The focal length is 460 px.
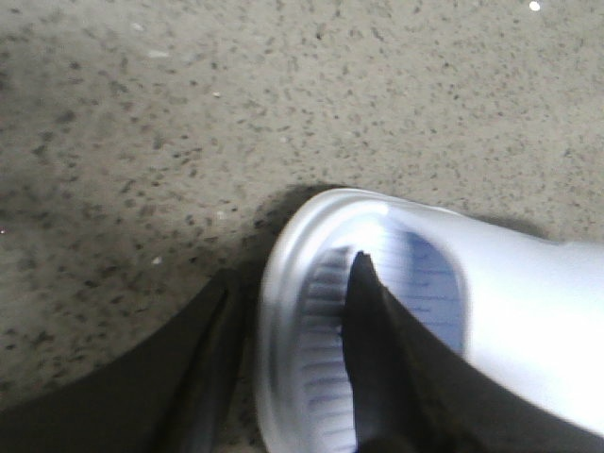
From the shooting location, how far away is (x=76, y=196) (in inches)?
4.27

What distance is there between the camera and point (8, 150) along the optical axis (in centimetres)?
10.2

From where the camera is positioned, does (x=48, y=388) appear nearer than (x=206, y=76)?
Yes

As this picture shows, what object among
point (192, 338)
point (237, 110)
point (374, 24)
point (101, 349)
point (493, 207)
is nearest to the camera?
point (192, 338)

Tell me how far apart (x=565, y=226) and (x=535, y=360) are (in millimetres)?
100

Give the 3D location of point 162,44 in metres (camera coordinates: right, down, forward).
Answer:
(-0.036, -0.042, 0.121)

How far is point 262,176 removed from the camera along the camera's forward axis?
0.435 ft

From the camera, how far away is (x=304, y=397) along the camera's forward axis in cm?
12.0

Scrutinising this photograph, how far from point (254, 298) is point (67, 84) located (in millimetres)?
71

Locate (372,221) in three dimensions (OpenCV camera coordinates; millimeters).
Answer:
(20, 4, 130)

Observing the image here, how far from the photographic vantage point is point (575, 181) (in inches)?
8.31

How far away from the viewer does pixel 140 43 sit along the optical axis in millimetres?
118

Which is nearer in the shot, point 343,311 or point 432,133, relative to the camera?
point 343,311

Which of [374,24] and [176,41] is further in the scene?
[374,24]

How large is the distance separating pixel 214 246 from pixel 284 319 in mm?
27

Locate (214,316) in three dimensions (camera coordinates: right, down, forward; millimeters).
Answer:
(-18, 23, 97)

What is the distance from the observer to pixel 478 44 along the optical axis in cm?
18.3

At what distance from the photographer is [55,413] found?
0.066 m

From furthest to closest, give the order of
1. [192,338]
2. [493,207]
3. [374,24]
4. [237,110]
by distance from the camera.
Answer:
[493,207]
[374,24]
[237,110]
[192,338]

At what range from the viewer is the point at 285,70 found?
13.9 centimetres

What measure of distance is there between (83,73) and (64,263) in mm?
45

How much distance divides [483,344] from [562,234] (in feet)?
0.358

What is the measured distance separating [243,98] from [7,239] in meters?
0.067
